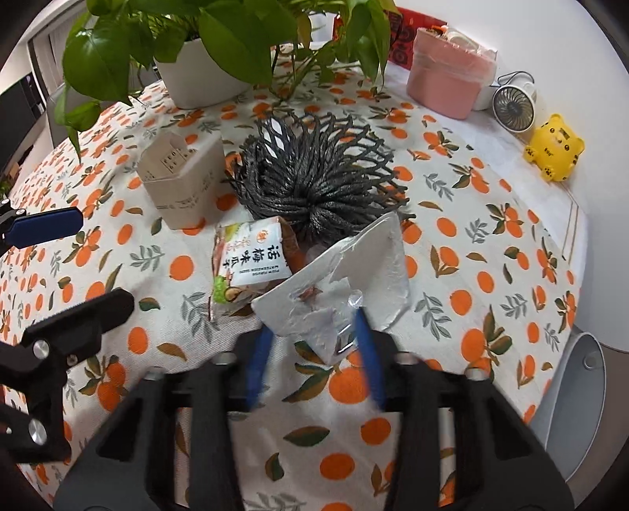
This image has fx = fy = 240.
Give the pixel coordinates of the dark woven basket.
Answer: (319, 177)
Is a pink bin visible?
Answer: Yes
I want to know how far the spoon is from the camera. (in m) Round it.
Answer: Can't see any spoon
Which one is less deep in the scene, the spot at (283, 75) or the spot at (501, 257)?
Answer: The spot at (501, 257)
